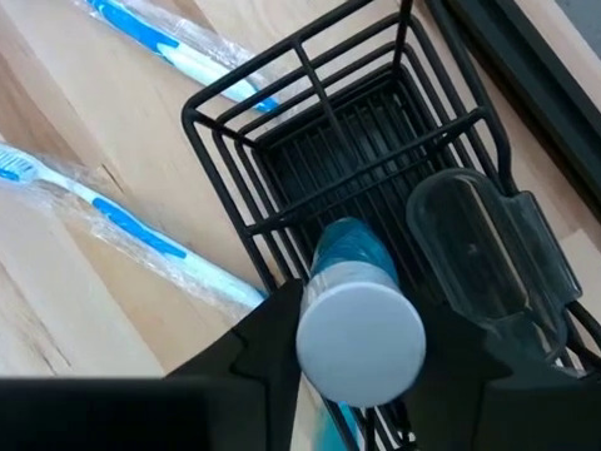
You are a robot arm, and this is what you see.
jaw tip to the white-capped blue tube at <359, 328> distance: 3.9 cm
